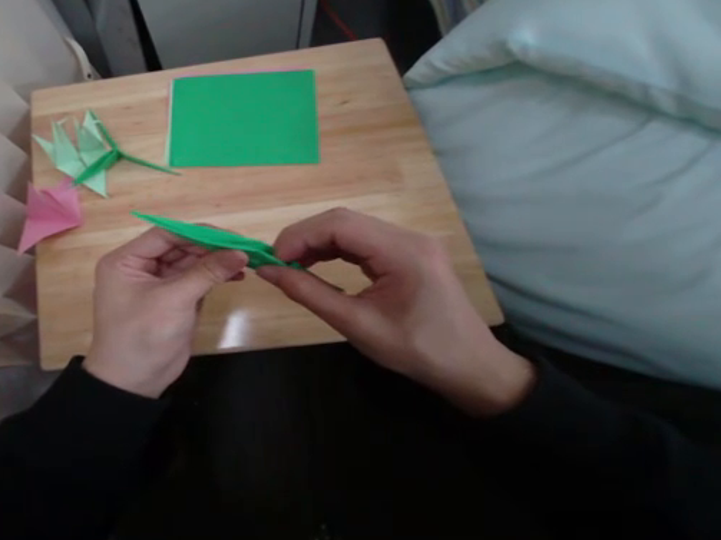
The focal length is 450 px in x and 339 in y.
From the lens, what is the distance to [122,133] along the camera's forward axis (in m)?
0.411

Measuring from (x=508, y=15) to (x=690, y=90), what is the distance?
145mm

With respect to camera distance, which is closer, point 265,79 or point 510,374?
point 510,374

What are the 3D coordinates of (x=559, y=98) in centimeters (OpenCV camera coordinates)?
(15.6, -19.0, 43.3)

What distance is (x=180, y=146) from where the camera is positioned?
42.0 cm

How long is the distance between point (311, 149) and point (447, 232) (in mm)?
162

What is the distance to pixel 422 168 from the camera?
46.9 centimetres

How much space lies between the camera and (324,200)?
44.0 centimetres

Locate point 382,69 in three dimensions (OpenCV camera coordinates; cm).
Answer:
(2.5, -27.5, 48.2)

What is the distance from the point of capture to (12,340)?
419mm

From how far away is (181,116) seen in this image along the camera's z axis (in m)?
0.429

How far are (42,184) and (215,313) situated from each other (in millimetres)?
249

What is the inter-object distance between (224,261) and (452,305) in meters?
0.109

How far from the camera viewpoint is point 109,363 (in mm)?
209

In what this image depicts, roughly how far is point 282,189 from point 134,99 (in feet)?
0.701

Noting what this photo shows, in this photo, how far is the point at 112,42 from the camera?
0.657 meters

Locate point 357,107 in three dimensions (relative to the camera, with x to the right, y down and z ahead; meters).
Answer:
(-0.001, -0.218, 0.467)

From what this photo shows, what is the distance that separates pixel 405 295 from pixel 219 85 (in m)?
0.383

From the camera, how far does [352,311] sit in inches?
9.07
